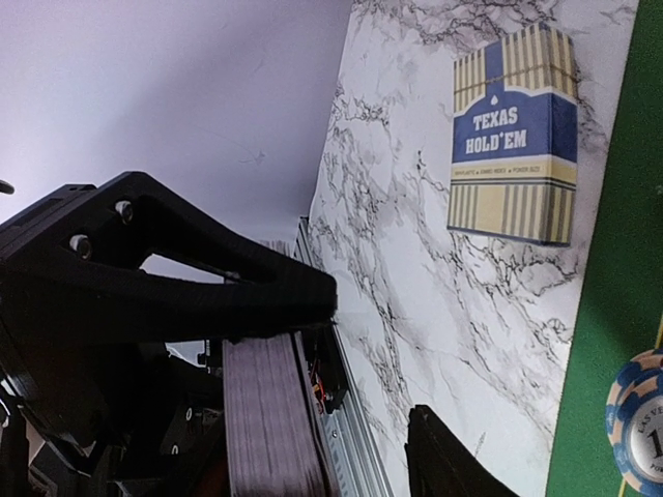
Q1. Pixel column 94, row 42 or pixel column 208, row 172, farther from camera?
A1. pixel column 208, row 172

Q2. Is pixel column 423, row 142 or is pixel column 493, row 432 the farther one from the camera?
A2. pixel column 423, row 142

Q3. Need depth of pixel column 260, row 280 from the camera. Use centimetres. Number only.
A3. 9

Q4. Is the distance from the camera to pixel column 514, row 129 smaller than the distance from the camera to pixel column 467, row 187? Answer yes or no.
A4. Yes

